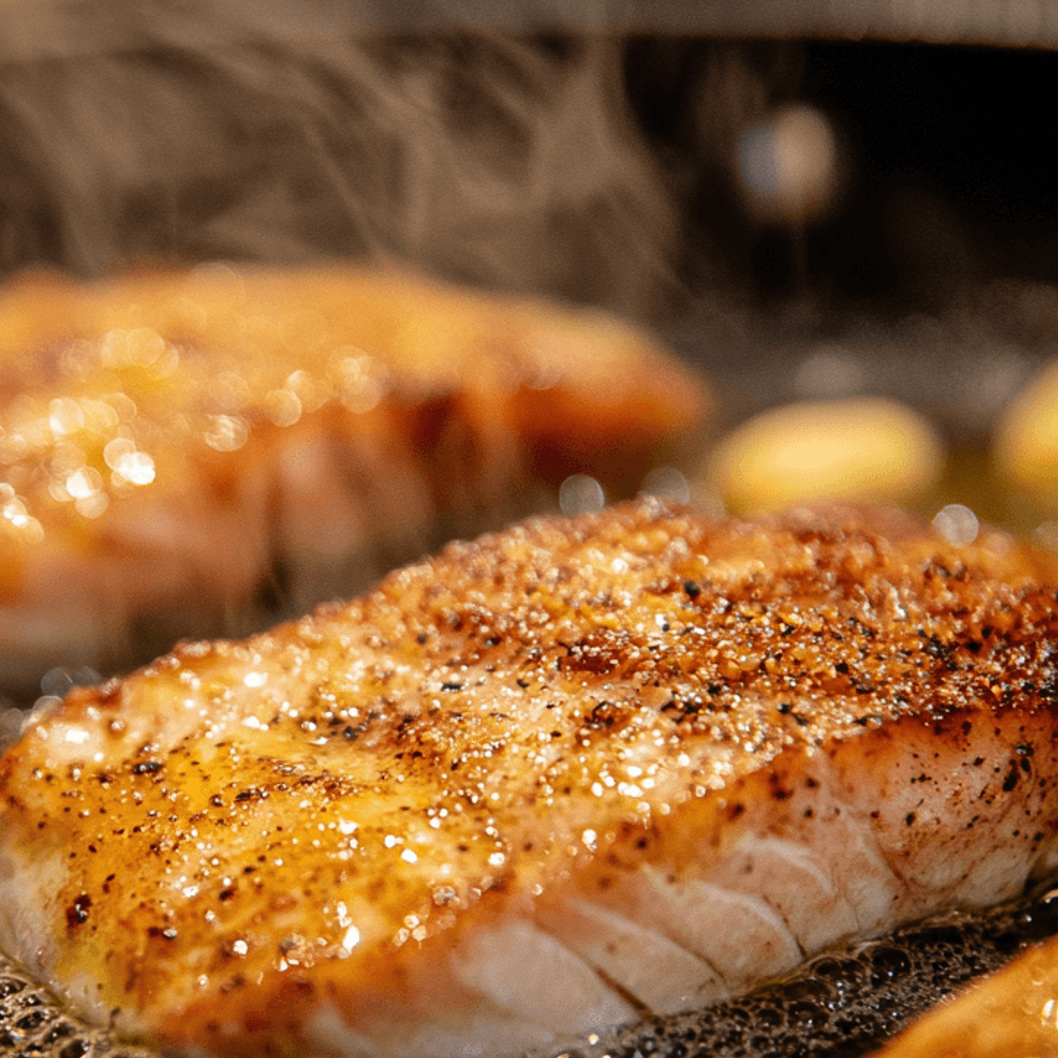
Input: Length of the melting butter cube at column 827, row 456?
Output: 1.0 inches.
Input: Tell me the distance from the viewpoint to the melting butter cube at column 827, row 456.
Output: 8.6 inches.
